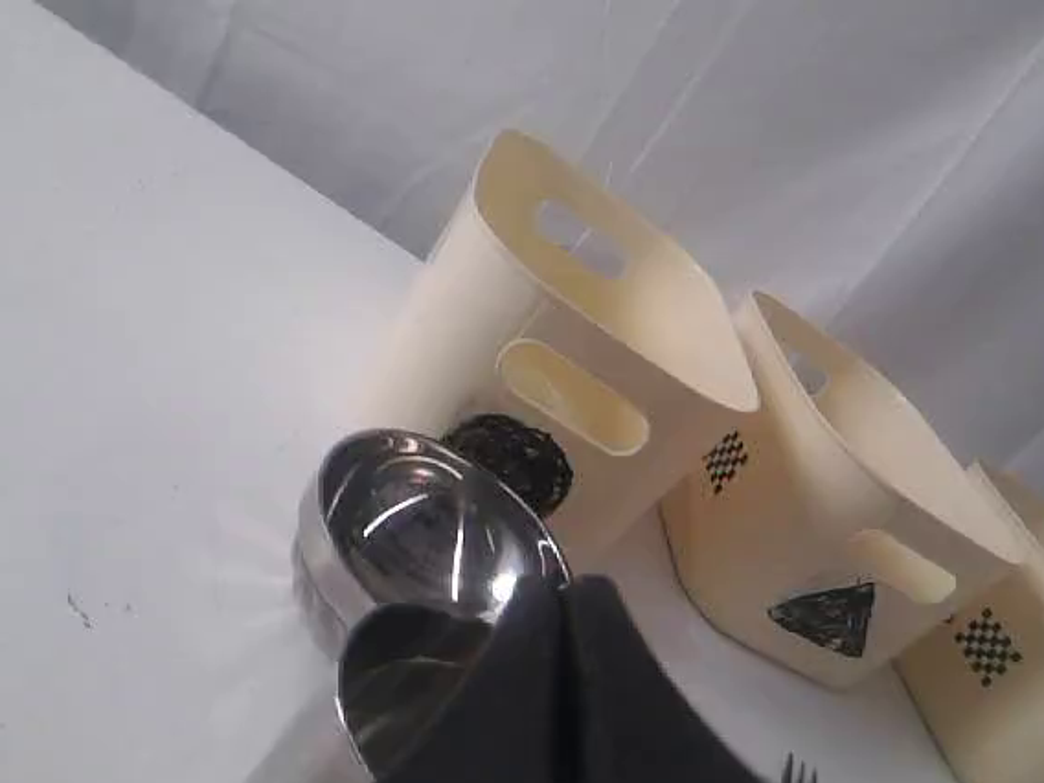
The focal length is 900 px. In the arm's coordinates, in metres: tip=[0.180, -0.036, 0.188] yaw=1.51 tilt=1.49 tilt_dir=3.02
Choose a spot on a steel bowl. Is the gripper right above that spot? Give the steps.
Steel bowl: at (427, 533)
Where the gripper would land: below the image
Offset right in the image ≈ 0.042 m
Offset up in the image ≈ 0.220 m
Image right, in the arm's axes = (cos(yaw), sin(yaw)) = (cos(1.51), sin(1.51)) = (0.061, 0.998)
Image up, in the arm's axes = (-sin(yaw), cos(yaw)) = (-0.998, 0.061)
Move = offset right * image right + offset up * image up = 0.042 * (0.061, 0.998) + 0.220 * (-0.998, 0.061) = (-0.217, 0.055) m
Target = tip + move = (0.180, -0.036) + (-0.217, 0.055) = (-0.037, 0.019) m
Distance to move = sqrt((-0.217)^2 + 0.055^2) = 0.224 m
Lined up (within 0.02 m)? 0.224 >= 0.02, so no
